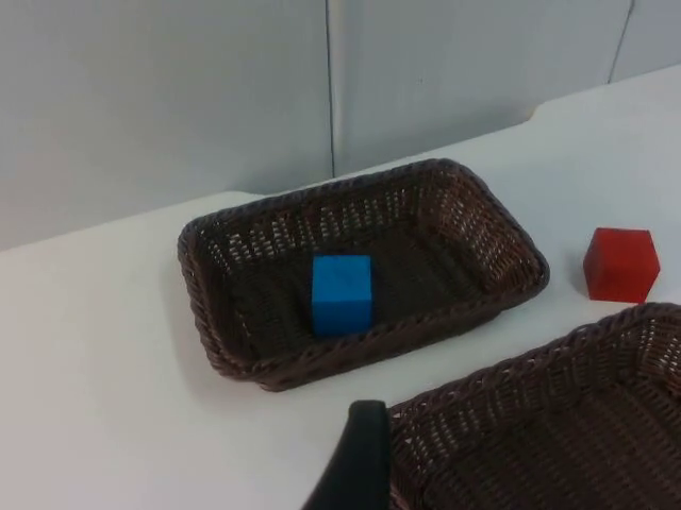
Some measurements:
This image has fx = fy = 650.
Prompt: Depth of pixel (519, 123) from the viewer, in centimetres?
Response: 85.9

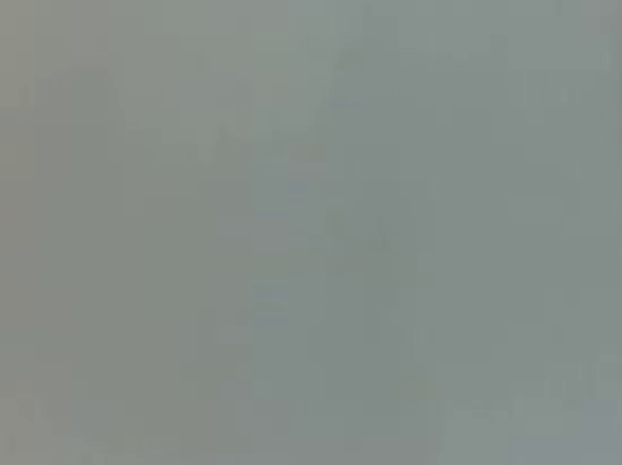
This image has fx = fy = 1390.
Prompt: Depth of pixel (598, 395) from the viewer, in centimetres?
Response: 31.0

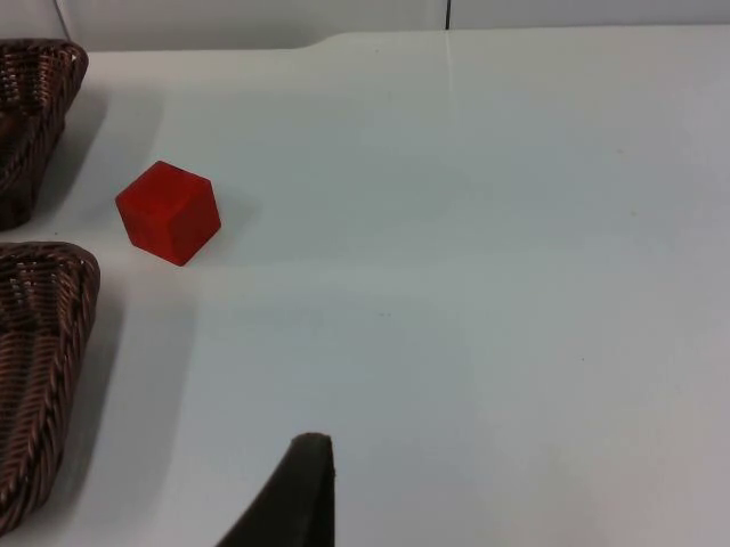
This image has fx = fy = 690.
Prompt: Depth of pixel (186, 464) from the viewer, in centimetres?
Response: 41.9

